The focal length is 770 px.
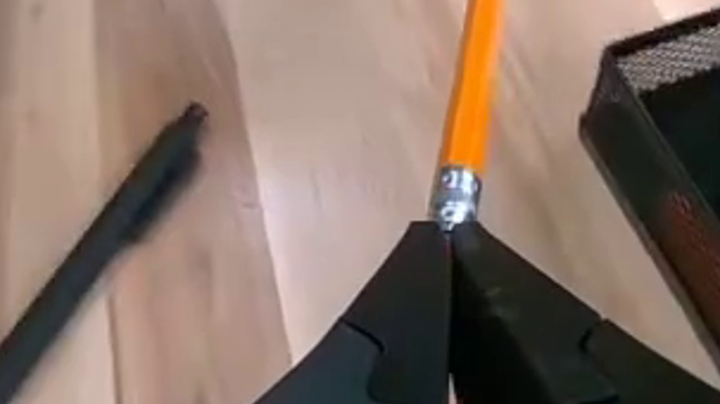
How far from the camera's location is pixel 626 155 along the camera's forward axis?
0.193m

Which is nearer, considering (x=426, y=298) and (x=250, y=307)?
(x=426, y=298)

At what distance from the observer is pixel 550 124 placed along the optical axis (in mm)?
219

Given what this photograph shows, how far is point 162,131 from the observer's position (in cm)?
22.6

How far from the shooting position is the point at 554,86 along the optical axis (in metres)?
0.225

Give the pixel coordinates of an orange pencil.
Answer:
(474, 39)

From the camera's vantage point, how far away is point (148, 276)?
0.678ft

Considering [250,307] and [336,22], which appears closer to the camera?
[250,307]

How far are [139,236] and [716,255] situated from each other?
14.4 centimetres

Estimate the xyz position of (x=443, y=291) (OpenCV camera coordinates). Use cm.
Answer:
(0.9, 0.9, 8.4)

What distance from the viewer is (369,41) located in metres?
0.237

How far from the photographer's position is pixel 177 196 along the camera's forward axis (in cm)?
21.7

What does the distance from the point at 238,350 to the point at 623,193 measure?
106mm

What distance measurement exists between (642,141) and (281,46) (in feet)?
0.373

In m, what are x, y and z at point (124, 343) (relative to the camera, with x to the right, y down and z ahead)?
(-0.058, 0.035, 0.199)

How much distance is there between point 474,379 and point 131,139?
0.540ft

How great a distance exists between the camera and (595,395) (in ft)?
0.204
